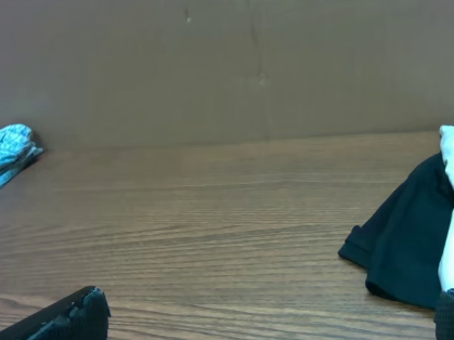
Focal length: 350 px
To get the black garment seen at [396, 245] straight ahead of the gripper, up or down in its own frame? down
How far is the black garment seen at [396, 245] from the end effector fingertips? 10.6 in
